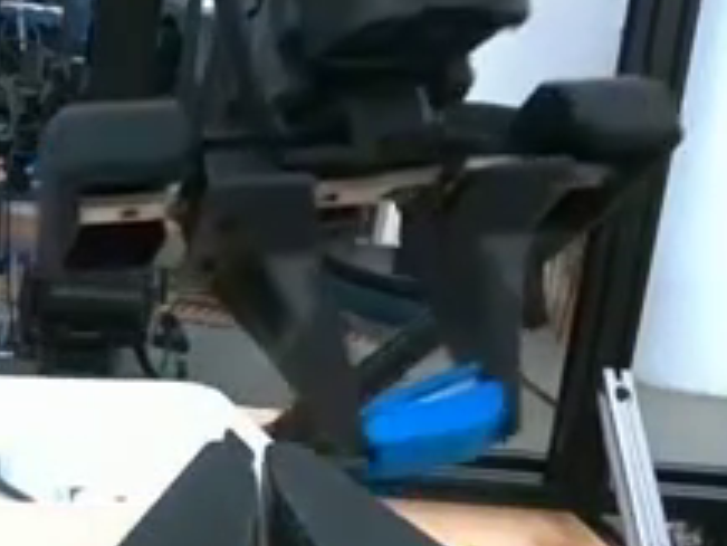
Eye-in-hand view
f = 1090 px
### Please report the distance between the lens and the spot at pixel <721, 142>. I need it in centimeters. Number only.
453

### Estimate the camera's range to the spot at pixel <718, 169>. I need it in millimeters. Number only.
4545

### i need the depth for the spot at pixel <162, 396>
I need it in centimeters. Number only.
66

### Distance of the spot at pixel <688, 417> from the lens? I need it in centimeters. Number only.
408

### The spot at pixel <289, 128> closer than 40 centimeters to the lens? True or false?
true

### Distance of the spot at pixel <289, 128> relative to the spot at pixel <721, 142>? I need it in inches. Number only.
176

